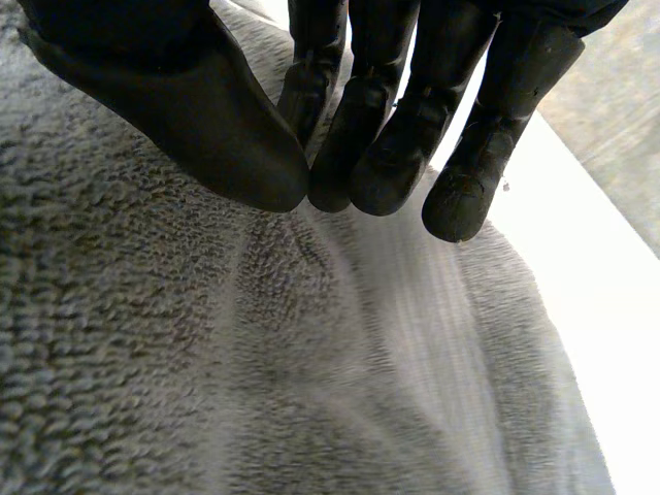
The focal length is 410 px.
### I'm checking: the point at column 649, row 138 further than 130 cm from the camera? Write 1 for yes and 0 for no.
0

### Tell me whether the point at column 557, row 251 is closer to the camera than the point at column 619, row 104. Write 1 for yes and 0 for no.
1

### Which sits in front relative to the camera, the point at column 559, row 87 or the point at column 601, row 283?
the point at column 601, row 283

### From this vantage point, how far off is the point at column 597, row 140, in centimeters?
59.7 cm

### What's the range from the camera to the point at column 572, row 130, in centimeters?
62.2 cm

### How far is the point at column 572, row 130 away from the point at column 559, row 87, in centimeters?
7.4 cm

